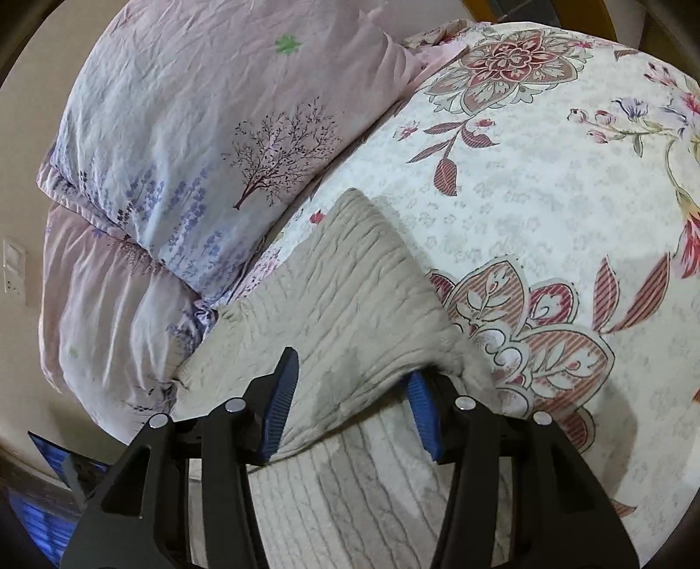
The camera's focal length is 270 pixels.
What depth does the camera see point 165,237 at?
about 26.2 cm
Give me the depth of the shared pillows near 184,166.
about 21.6 cm
How far does the camera sit from the sweater near 350,298?
about 15.3 cm
Can you see whether the bed near 547,210 or point 487,420 is farther from the camera?
the bed near 547,210
What's the distance from my viewpoint to point 376,203?
about 20.0 cm
Which is more close to camera, point 474,166 or point 491,220?
point 491,220
